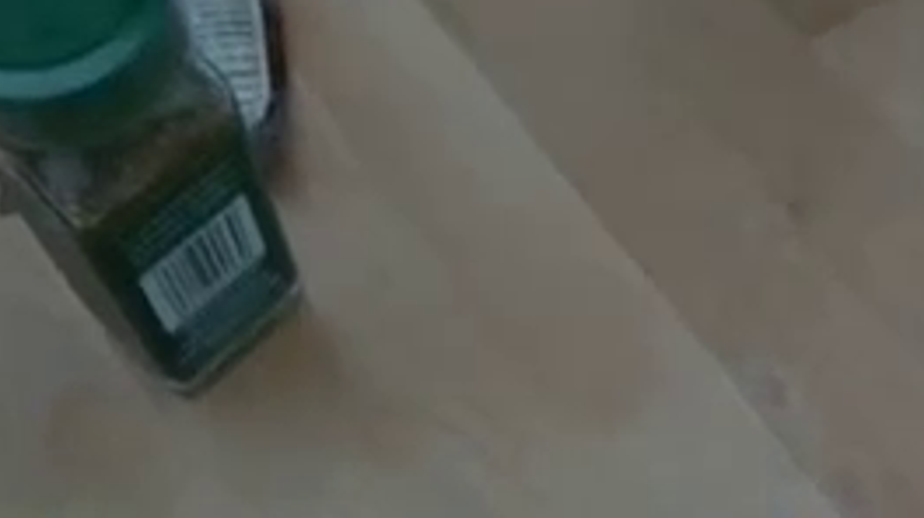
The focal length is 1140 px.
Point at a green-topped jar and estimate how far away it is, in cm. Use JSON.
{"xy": [50, 29], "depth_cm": 19.8}
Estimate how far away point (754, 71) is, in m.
0.329
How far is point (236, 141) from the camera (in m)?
0.235
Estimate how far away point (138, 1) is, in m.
0.201
